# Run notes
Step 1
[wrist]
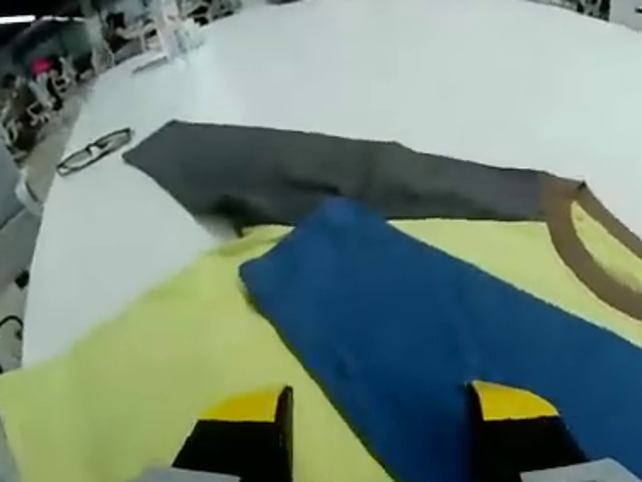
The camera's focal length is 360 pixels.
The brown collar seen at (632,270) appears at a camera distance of 14cm.
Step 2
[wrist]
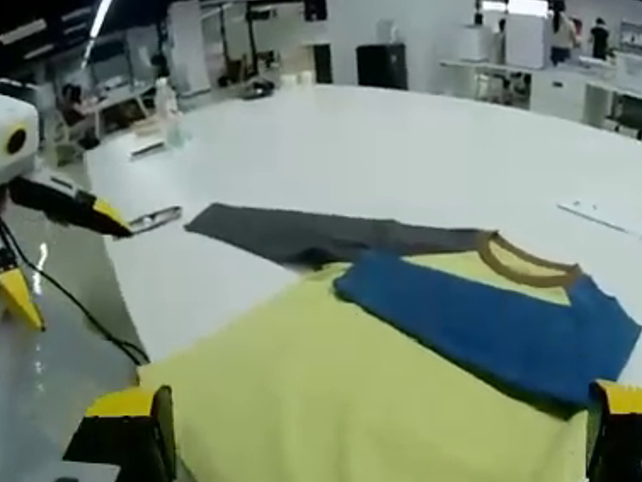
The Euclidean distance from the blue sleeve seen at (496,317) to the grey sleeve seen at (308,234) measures 28cm.
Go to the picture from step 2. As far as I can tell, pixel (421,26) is 246cm from the camera.
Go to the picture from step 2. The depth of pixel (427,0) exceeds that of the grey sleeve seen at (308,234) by 190cm.
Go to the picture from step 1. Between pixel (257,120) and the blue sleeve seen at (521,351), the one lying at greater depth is pixel (257,120).
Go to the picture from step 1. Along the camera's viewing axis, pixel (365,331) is 16cm out.
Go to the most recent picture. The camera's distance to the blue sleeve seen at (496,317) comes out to 32cm.
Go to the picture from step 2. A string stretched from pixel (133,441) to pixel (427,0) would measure 322cm.
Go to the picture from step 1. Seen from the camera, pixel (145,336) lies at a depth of 20cm.
